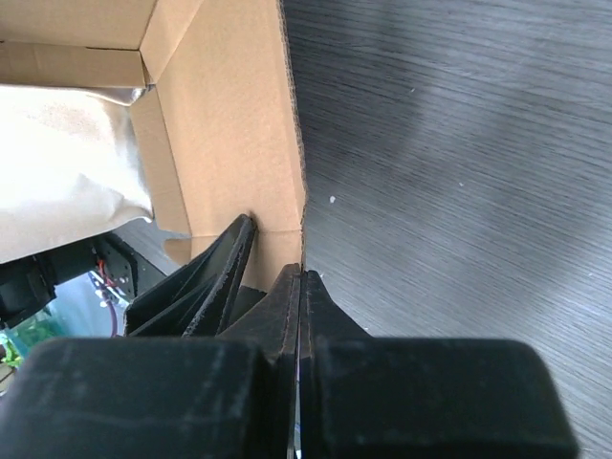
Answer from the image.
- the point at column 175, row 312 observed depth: 182 millimeters
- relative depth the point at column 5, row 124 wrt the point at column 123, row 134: -55 millimeters
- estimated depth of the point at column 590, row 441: 198 millimeters
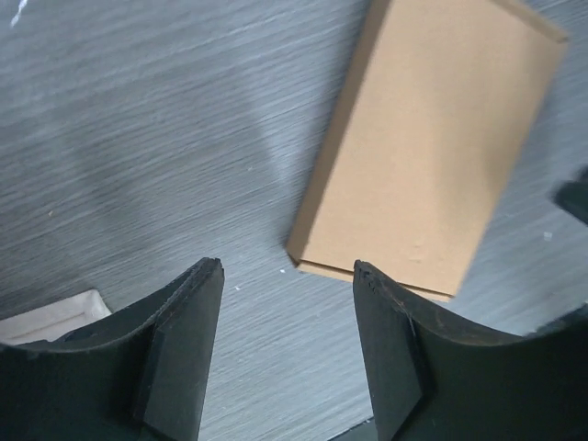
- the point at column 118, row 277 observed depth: 234 millimeters
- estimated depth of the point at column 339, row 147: 221 millimeters
